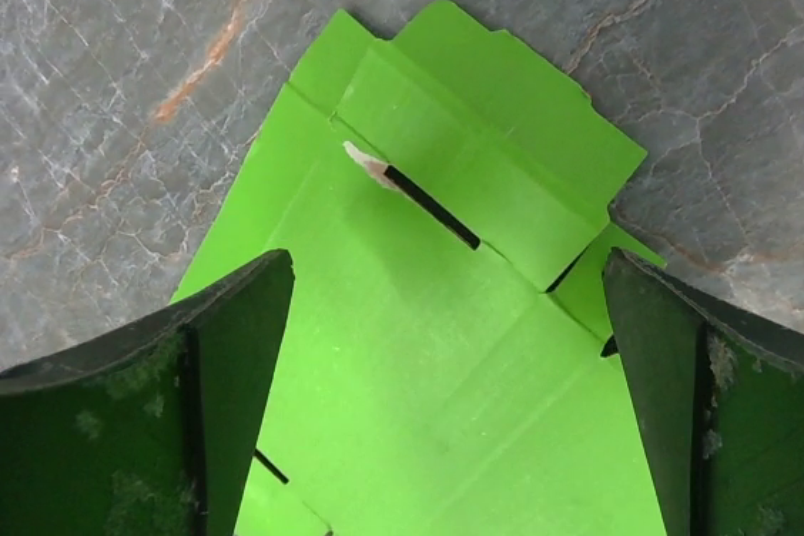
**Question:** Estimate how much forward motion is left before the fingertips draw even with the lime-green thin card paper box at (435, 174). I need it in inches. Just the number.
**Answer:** 1.0

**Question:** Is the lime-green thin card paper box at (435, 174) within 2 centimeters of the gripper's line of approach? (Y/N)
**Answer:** Y

